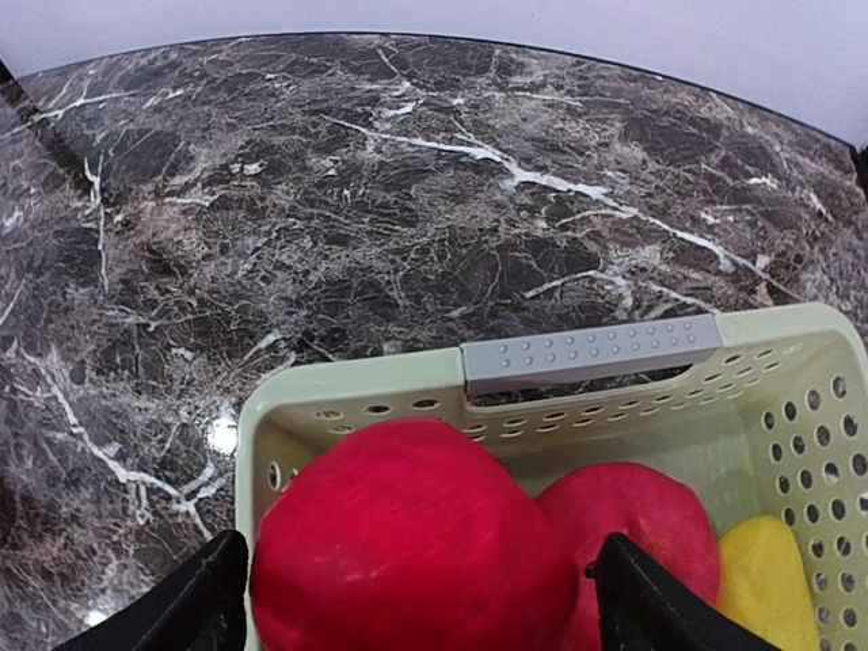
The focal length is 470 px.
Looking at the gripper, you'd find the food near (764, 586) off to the right in this shot.
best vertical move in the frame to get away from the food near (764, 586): up
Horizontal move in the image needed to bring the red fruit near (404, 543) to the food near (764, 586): right.
